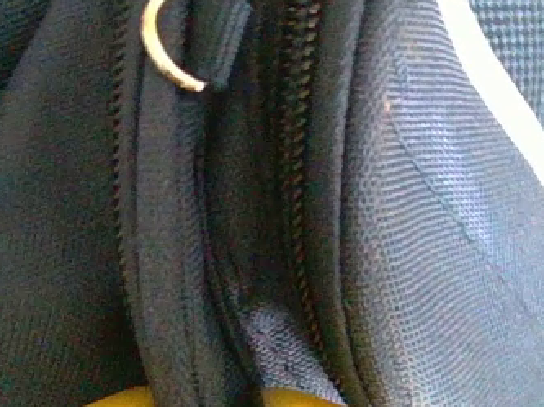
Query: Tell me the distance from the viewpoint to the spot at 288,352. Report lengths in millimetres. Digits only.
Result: 86
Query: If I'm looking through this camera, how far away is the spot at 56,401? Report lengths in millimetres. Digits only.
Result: 86
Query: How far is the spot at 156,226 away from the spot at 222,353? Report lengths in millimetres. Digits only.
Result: 20
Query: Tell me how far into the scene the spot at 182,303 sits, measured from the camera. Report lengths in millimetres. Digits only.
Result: 72
